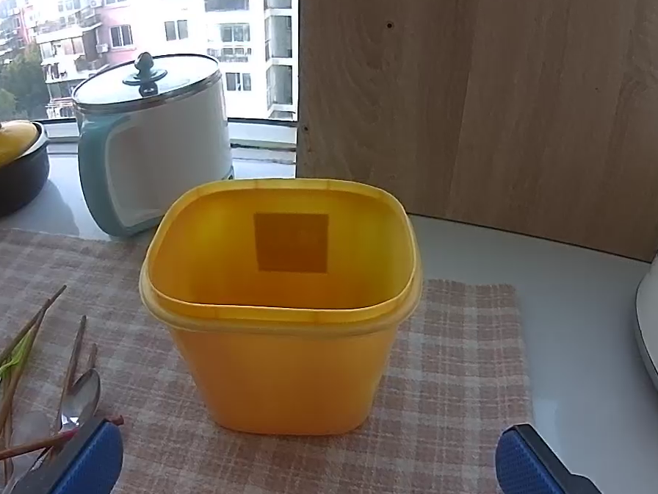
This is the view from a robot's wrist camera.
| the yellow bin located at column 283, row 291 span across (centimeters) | 12.9 |
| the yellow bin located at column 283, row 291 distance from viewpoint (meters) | 0.320 |
